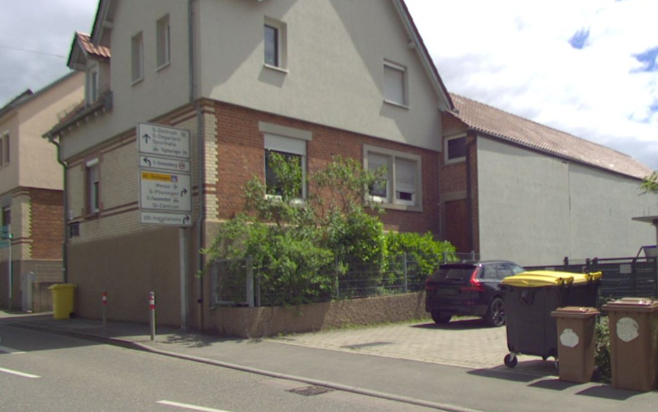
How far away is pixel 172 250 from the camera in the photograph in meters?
15.3

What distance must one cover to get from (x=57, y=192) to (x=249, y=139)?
13.9m

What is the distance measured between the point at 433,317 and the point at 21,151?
720 inches

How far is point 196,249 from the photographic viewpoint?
47.7 ft

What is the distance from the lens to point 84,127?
19919 millimetres

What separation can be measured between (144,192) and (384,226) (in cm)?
600

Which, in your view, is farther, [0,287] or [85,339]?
[0,287]

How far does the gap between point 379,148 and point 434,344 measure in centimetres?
880

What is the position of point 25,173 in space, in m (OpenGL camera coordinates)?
(-11.85, 1.19, -25.27)

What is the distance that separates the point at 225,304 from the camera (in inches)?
529

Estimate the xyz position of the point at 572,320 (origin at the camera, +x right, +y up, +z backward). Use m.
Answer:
(3.03, -1.38, -7.19)

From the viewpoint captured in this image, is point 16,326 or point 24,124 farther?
point 24,124

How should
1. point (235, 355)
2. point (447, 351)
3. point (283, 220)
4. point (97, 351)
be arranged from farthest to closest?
point (283, 220)
point (97, 351)
point (235, 355)
point (447, 351)

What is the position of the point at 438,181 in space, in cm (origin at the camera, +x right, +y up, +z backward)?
(371, 83, -2033)

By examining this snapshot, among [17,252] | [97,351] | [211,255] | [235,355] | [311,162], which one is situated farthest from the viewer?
[17,252]

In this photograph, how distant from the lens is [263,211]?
15.3m

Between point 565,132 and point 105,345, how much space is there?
85.5 feet

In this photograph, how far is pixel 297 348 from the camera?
10.8 m

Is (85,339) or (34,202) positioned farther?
(34,202)

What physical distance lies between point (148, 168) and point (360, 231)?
5225 millimetres

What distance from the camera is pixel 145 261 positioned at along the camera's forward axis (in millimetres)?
16519

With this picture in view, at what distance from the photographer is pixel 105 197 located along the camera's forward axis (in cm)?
1891

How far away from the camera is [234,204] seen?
14986 mm
